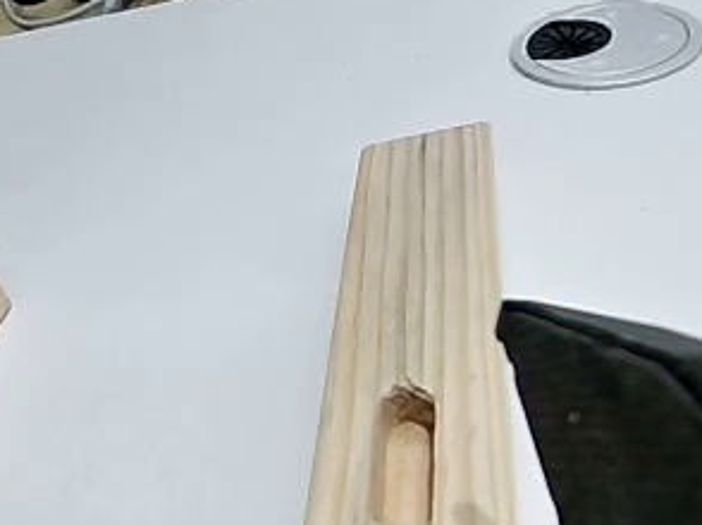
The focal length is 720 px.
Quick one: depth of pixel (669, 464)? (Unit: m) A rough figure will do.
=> 0.07 m.
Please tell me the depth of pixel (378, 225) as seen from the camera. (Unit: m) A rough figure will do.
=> 0.19 m.
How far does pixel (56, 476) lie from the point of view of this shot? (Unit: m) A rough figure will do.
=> 0.17 m.
